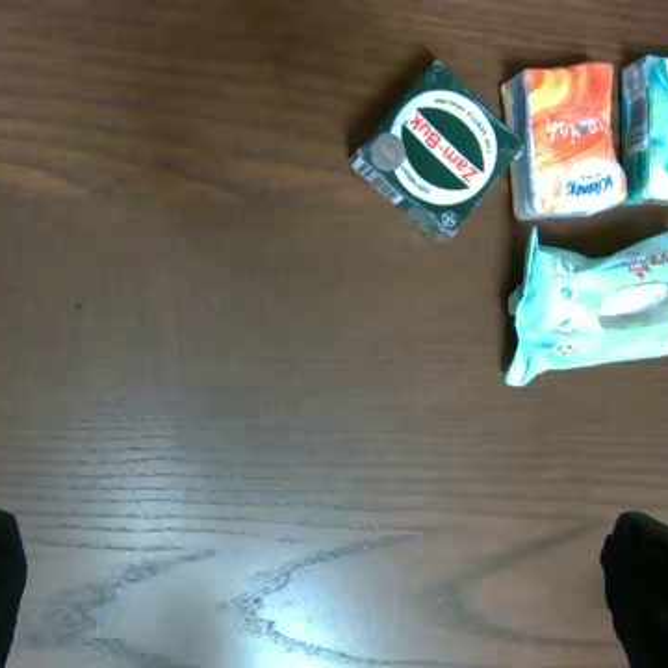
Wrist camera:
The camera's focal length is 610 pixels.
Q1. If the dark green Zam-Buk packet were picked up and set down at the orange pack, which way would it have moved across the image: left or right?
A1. right

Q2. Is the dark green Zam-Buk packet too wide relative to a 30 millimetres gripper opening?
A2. yes

